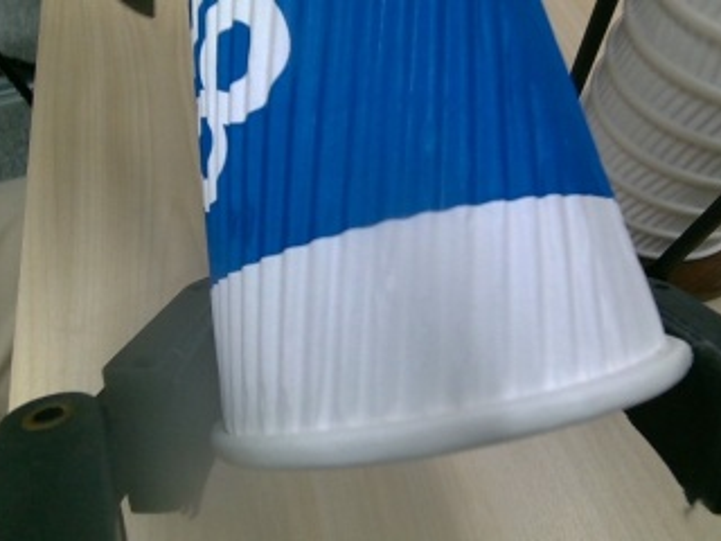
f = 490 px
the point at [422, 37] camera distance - 5.1 cm.
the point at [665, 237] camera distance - 17.7 cm.
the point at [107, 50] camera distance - 29.6 cm.
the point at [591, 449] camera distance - 17.3 cm.
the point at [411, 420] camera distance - 5.0 cm.
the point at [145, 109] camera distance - 27.0 cm.
